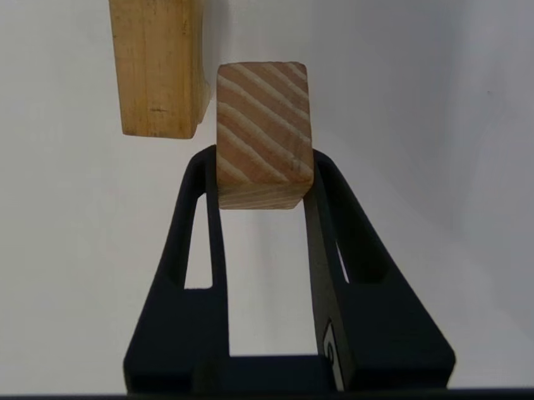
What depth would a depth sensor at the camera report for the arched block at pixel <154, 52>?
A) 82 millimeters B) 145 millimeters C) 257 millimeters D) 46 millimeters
B) 145 millimeters
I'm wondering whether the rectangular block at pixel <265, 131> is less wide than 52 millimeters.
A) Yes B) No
A) Yes
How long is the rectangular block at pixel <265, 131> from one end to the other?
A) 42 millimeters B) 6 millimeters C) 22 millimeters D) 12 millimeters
A) 42 millimeters
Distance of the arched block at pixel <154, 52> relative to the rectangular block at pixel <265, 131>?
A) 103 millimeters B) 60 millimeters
B) 60 millimeters
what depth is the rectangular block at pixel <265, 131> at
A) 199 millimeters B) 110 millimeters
B) 110 millimeters
